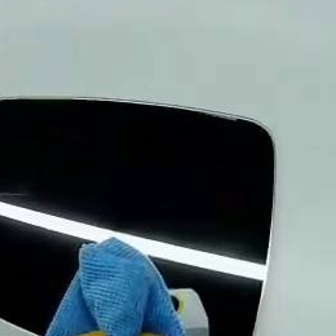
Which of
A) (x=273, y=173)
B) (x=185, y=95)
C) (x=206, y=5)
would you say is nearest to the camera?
(x=273, y=173)

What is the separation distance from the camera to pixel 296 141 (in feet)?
0.601

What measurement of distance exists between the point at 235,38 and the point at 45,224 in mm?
239

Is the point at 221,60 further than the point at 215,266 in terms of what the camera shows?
Yes

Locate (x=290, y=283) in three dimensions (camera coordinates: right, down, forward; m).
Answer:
(0.074, 0.062, 0.136)

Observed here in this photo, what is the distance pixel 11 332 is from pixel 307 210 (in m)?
0.197

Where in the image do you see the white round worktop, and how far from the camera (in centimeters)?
(168, 26), 25.5 centimeters

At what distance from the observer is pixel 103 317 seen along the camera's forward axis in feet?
0.287

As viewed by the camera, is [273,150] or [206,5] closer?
[273,150]

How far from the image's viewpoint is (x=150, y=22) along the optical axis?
26.0cm

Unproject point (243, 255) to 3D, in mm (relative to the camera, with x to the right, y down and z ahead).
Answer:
(42, 45, 137)

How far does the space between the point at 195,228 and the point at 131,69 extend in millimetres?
145

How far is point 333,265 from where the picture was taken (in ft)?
0.462

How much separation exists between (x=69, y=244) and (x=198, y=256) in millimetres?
72

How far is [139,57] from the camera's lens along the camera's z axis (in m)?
0.227

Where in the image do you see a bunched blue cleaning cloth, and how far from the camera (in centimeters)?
(115,294), 9.3 centimeters

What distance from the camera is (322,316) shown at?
0.416 ft

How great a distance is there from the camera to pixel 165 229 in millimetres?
145

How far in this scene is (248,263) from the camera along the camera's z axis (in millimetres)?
135
